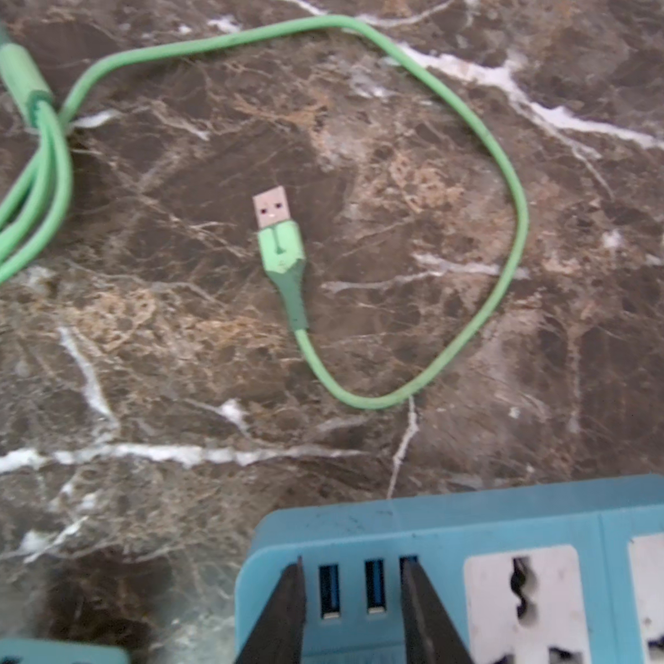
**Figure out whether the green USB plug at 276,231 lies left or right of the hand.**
left

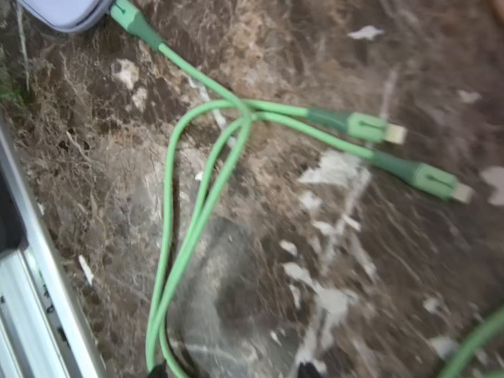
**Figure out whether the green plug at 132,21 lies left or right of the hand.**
left

